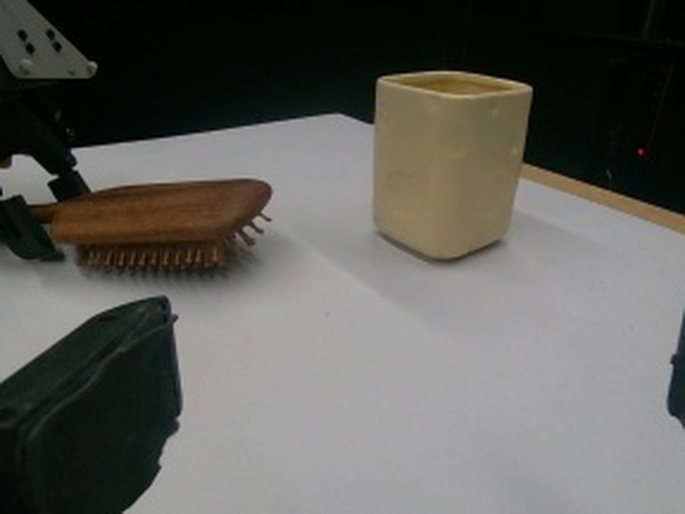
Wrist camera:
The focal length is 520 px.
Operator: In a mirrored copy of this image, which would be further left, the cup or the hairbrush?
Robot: the cup
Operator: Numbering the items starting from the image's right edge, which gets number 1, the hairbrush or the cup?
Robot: the cup
